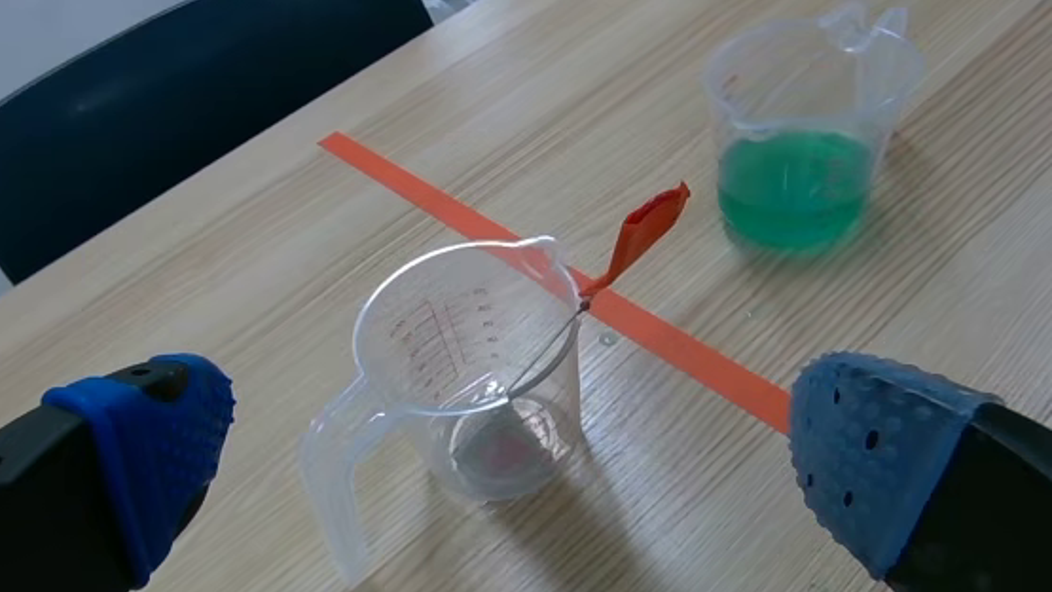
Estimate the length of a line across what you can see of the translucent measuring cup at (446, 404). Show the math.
Real size: about 10.5 cm
Endpoints: (384, 282), (496, 500)
Apparent size = sqrt((496 - 384)^2 + (500 - 282)^2) = 245 px
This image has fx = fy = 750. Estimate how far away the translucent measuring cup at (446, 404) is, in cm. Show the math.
Distance = focal length * real size / apparent size = 750 * 10.5 / 245 = 32.1 cm
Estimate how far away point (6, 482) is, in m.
0.071
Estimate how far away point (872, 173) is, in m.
0.355
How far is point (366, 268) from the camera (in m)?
0.465
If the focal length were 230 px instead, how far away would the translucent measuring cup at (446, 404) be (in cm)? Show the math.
Distance = focal length * real size / apparent size = 230 * 10.5 / 245 = 9.9 cm
